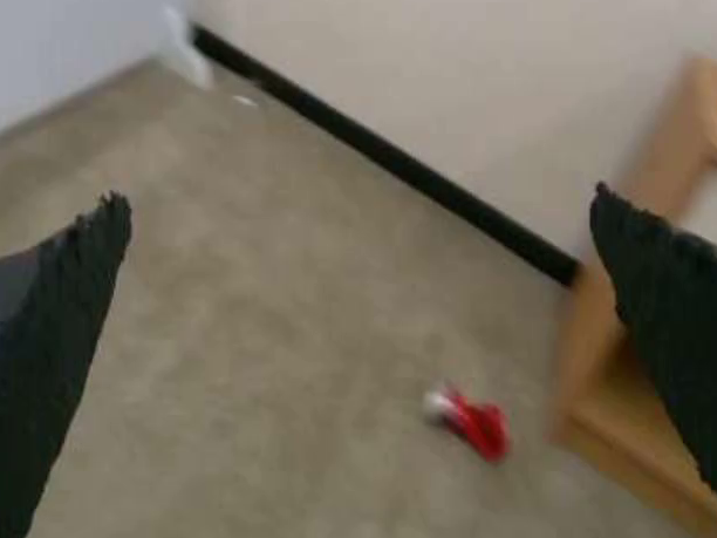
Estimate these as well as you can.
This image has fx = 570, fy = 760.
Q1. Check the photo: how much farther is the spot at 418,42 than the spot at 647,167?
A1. 0.180 metres

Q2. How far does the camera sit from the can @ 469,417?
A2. 0.919 metres

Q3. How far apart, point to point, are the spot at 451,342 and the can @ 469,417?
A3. 0.159 metres

